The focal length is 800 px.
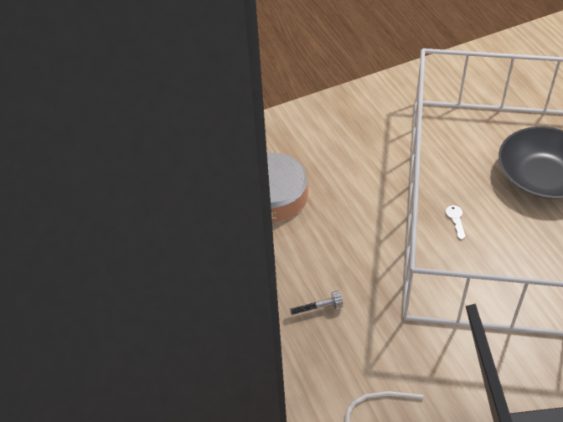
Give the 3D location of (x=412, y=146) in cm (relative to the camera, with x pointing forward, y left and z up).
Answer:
(98.7, -16.1, 8.0)

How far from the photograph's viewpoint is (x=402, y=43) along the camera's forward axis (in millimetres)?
2067

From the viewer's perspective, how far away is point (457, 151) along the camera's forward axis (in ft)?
3.234

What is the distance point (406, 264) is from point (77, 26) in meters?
0.572

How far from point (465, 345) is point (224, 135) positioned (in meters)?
0.456

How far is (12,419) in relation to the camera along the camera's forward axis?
0.578 meters

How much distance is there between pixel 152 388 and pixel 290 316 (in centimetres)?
24.8

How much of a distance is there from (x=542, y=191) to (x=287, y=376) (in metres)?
0.378

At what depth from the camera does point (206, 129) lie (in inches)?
17.51

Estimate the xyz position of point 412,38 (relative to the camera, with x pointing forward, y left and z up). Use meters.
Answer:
(2.079, -0.340, 0.446)

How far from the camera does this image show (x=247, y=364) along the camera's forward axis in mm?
650

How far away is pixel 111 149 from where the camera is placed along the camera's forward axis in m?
0.429

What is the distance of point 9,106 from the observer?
385 mm

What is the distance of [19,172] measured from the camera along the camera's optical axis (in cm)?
41.6

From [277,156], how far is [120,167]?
510mm

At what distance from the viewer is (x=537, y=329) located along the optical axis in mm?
813

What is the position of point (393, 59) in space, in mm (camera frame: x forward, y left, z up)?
(2028, -283, 383)
